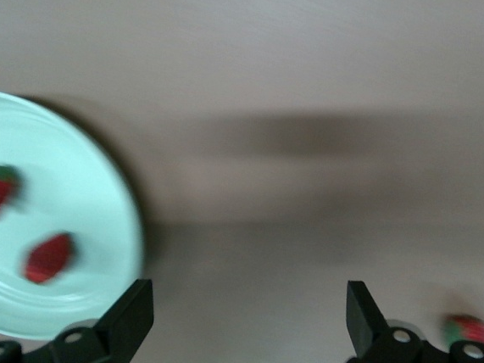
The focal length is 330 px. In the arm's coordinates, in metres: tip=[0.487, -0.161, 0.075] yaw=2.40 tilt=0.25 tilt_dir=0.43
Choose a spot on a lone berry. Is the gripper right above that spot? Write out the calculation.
Lone berry: at (468, 330)
Going straight down, the gripper lands at: (268, 211)
Gap right in the image ≈ 0.150 m
Gap up in the image ≈ -0.089 m
Image right, in the arm's axes = (cos(yaw), sin(yaw)) = (cos(2.40), sin(2.40)) = (-0.737, 0.675)
Image up, in the arm's axes = (-sin(yaw), cos(yaw)) = (-0.675, -0.737)
Move = gap right × image right + gap up × image up = 0.150 × (-0.737, 0.675) + (-0.089) × (-0.675, -0.737) = (-0.050, 0.167) m
Target = tip + move = (0.487, -0.161) + (-0.050, 0.167) = (0.437, 0.006) m
Distance to move = √((-0.050)² + 0.167²) = 0.174 m
Lined up (within 0.02 m)? 0.174 ≥ 0.02, so no
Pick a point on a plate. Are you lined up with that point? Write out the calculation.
Plate: at (81, 202)
Going straight down, the gripper lands at: (268, 211)
Gap right in the image ≈ -0.143 m
Gap up in the image ≈ 0.006 m
Image right, in the arm's axes = (cos(yaw), sin(yaw)) = (cos(2.40), sin(2.40)) = (-0.737, 0.675)
Image up, in the arm's axes = (-sin(yaw), cos(yaw)) = (-0.675, -0.737)
Move = gap right × image right + gap up × image up = -0.143 × (-0.737, 0.675) + 0.006 × (-0.675, -0.737) = (0.101, -0.101) m
Target = tip + move = (0.487, -0.161) + (0.101, -0.101) = (0.588, -0.262) m
Distance to move = √(0.101² + (-0.101)²) = 0.143 m
Lined up (within 0.02 m)? 0.143 ≥ 0.02, so no
